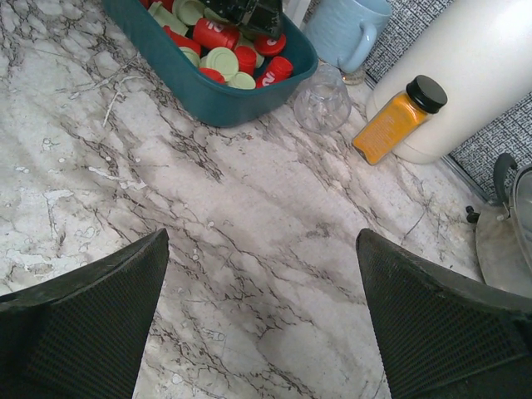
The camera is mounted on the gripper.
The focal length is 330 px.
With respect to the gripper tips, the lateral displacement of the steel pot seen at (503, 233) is 26 centimetres to the right.
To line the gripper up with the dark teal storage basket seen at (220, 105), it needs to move 4 centimetres to the left.
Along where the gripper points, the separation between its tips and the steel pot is 12 centimetres.
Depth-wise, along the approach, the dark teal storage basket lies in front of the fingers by 17 centimetres.
